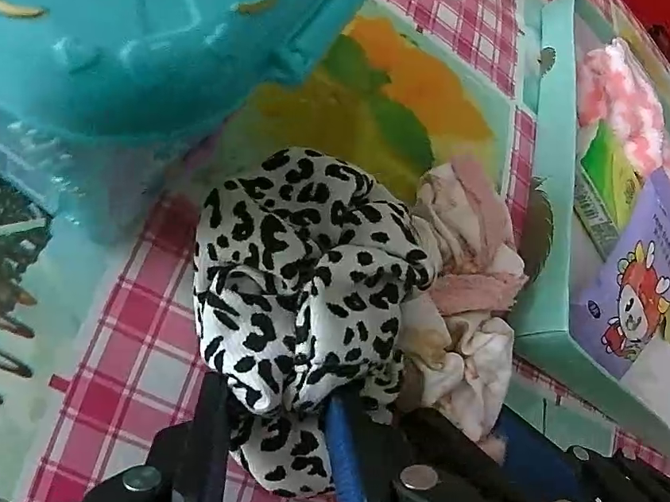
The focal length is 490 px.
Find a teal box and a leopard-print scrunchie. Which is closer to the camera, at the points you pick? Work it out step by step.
Teal box: pixel (572, 26), depth ≈ 20.0 cm
Leopard-print scrunchie: pixel (311, 259), depth ≈ 11.3 cm
Depths: 11.3 < 20.0
Closer to the camera: leopard-print scrunchie
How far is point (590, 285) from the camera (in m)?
0.175
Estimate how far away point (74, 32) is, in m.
0.047
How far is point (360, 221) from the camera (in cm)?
12.0
